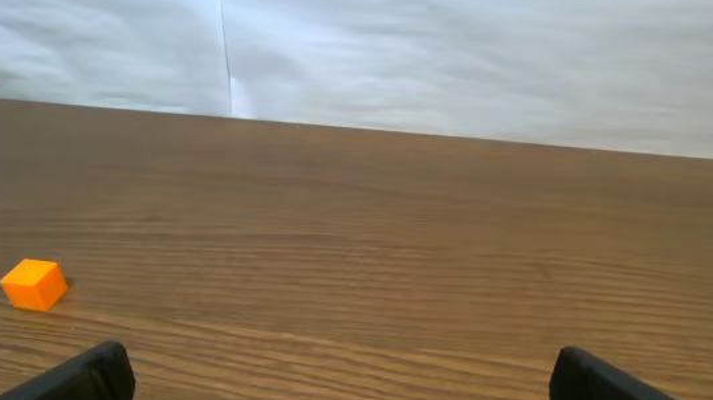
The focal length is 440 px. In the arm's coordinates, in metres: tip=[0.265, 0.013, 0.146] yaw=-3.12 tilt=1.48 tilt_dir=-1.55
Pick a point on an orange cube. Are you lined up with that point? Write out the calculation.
Orange cube: at (33, 284)
Going straight down, the gripper lands: below the picture
Gap right in the picture: about -0.216 m
Gap up in the picture: about 0.165 m
Picture right, in the arm's axes = (cos(yaw), sin(yaw)) = (cos(-3.12), sin(-3.12)) = (-1.000, -0.022)
Picture up, in the arm's axes = (-sin(yaw), cos(yaw)) = (0.022, -1.000)
Move = gap right * picture right + gap up * picture up = -0.216 * (-1.000, -0.022) + 0.165 * (0.022, -1.000) = (0.220, -0.160) m
Target = tip + move = (0.265, 0.013) + (0.220, -0.160) = (0.485, -0.147) m
Length of the move = sqrt(0.220^2 + (-0.160)^2) = 0.272 m
Lined up (within 0.02 m)? 0.272 >= 0.02, so no
